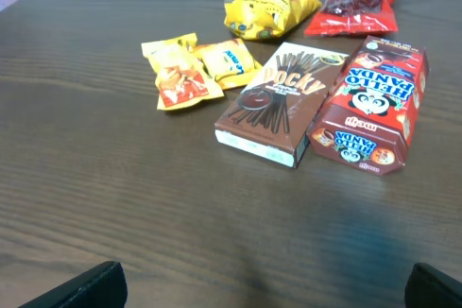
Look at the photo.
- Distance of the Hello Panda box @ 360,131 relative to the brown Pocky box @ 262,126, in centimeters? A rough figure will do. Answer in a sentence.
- It comes to 8cm.
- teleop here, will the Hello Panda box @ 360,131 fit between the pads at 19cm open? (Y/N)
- Y.
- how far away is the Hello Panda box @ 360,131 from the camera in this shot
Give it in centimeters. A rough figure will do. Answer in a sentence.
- I'd say 23cm.
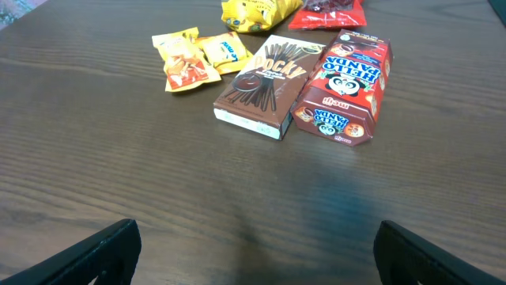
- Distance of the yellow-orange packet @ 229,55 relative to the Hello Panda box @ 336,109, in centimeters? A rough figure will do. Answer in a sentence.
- It comes to 16cm.
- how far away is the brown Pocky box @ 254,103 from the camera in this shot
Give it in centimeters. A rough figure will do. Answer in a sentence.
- I'd say 26cm.
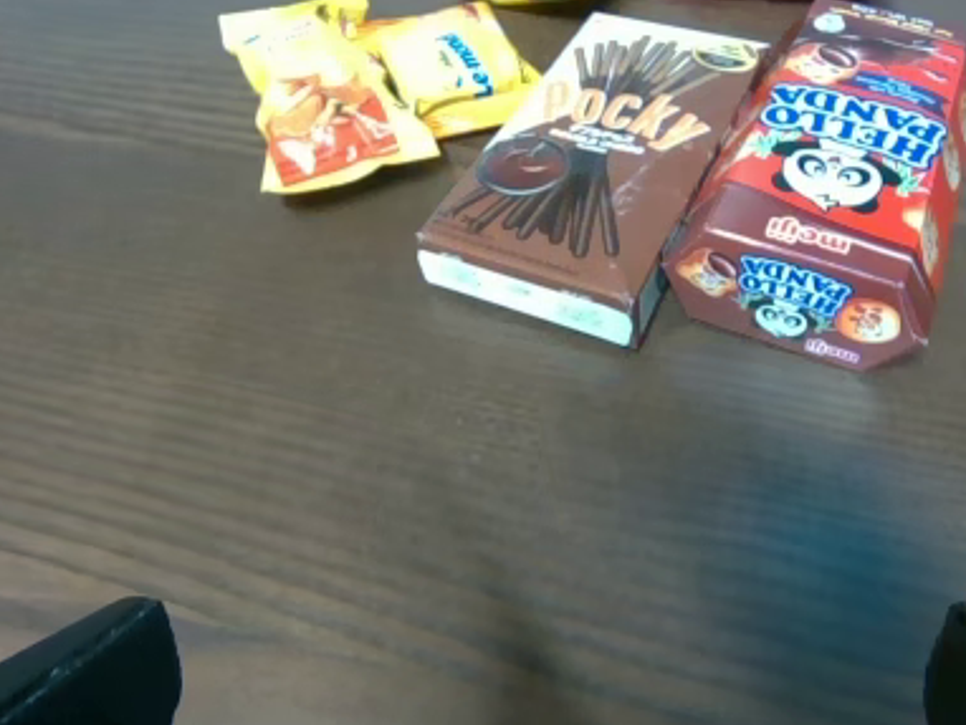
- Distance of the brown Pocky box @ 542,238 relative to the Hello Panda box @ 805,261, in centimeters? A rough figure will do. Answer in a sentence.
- It comes to 8cm.
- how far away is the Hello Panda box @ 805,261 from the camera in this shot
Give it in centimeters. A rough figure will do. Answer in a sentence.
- I'd say 24cm.
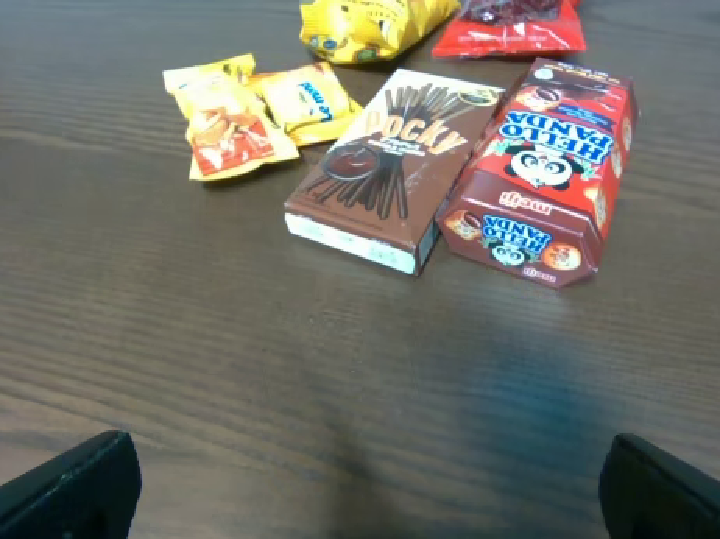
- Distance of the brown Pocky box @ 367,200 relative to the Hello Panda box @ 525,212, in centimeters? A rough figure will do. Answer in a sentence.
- It comes to 8cm.
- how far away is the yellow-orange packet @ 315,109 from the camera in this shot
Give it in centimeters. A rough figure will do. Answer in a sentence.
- I'd say 32cm.
